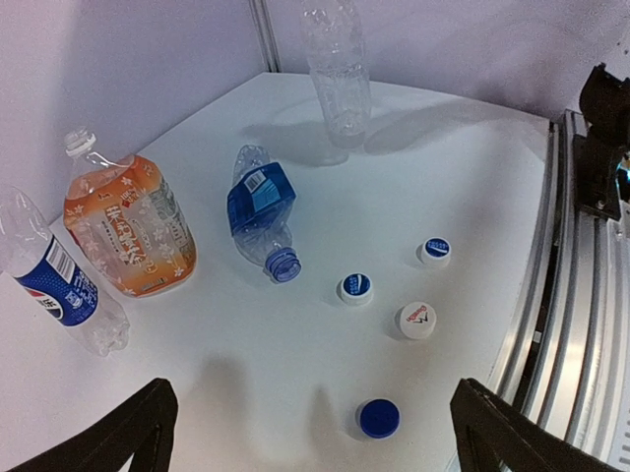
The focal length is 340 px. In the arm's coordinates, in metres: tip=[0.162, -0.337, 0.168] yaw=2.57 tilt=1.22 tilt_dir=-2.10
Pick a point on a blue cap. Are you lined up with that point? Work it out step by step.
Blue cap: pixel (379, 418)
Where the gripper would land if lowered vertically: (334, 458)
Error right in the picture ≈ 0.035 m
Error up in the picture ≈ 0.029 m
Picture right, in the arm's axes = (cos(yaw), sin(yaw)) = (cos(2.57), sin(2.57)) = (-0.841, 0.541)
Picture up, in the arm's axes = (-sin(yaw), cos(yaw)) = (-0.541, -0.841)
Move = error right × picture right + error up × picture up = 0.035 × (-0.841, 0.541) + 0.029 × (-0.541, -0.841) = (-0.045, -0.005) m
Target = tip + move = (0.162, -0.337) + (-0.045, -0.005) = (0.117, -0.342) m
Length of the move = √((-0.045)² + (-0.005)²) = 0.045 m
Lined up (within 0.02 m)? 0.045 ≥ 0.02, so no
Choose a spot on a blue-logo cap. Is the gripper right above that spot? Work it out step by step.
Blue-logo cap: pixel (357, 282)
Where the gripper would land if lowered vertically: (334, 458)
Error right in the picture ≈ 0.027 m
Error up in the picture ≈ 0.153 m
Picture right, in the arm's axes = (cos(yaw), sin(yaw)) = (cos(2.57), sin(2.57)) = (-0.841, 0.541)
Picture up, in the arm's axes = (-sin(yaw), cos(yaw)) = (-0.541, -0.841)
Move = error right × picture right + error up × picture up = 0.027 × (-0.841, 0.541) + 0.153 × (-0.541, -0.841) = (-0.105, -0.114) m
Target = tip + move = (0.162, -0.337) + (-0.105, -0.114) = (0.057, -0.451) m
Length of the move = √((-0.105)² + (-0.114)²) = 0.155 m
Lined up (within 0.02 m)? 0.155 ≥ 0.02, so no
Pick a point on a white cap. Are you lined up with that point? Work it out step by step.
White cap: pixel (416, 320)
Where the gripper would land if lowered vertically: (334, 458)
Error right in the picture ≈ 0.074 m
Error up in the picture ≈ 0.109 m
Picture right, in the arm's axes = (cos(yaw), sin(yaw)) = (cos(2.57), sin(2.57)) = (-0.841, 0.541)
Picture up, in the arm's axes = (-sin(yaw), cos(yaw)) = (-0.541, -0.841)
Move = error right × picture right + error up × picture up = 0.074 × (-0.841, 0.541) + 0.109 × (-0.541, -0.841) = (-0.121, -0.052) m
Target = tip + move = (0.162, -0.337) + (-0.121, -0.052) = (0.041, -0.389) m
Length of the move = √((-0.121)² + (-0.052)²) = 0.132 m
Lined up (within 0.02 m)? 0.132 ≥ 0.02, so no
